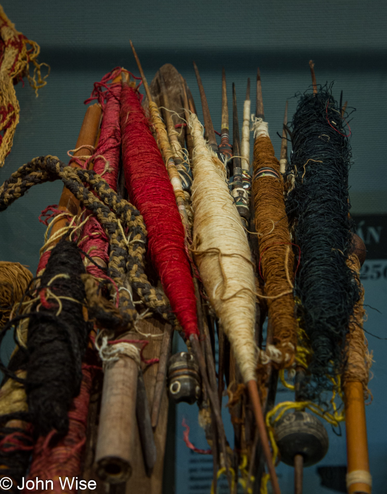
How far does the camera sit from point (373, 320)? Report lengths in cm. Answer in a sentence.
It's roughly 41.5 cm from the lens.
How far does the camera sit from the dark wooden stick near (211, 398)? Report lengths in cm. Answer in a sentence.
It's roughly 33.7 cm from the lens.
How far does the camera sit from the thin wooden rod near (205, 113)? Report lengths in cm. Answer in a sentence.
It's roughly 51.9 cm from the lens.
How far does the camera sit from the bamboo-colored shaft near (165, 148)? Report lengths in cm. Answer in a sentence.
It's roughly 45.9 cm from the lens.
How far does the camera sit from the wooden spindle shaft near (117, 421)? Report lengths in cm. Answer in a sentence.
It's roughly 31.9 cm from the lens.
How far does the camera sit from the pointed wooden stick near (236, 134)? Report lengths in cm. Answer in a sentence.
It's roughly 49.0 cm from the lens.
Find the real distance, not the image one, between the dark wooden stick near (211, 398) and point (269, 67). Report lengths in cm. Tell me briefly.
Close to 34.2 cm.
